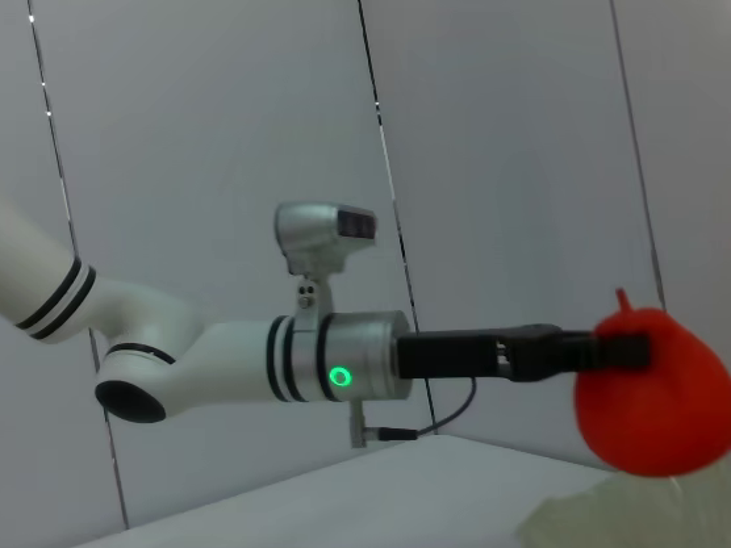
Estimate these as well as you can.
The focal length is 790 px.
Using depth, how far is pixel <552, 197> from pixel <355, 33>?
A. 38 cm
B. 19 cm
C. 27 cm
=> A.
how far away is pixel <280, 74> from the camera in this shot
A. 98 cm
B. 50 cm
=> A.
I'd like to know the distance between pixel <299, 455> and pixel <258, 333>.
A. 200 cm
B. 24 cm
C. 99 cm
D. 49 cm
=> D.
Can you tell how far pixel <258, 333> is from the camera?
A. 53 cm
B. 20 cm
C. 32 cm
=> A.
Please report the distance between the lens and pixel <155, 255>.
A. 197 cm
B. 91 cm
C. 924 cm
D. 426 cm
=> B.
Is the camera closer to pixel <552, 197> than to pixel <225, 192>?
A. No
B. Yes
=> B.
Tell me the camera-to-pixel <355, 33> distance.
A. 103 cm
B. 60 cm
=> A.
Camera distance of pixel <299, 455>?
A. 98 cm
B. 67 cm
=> A.
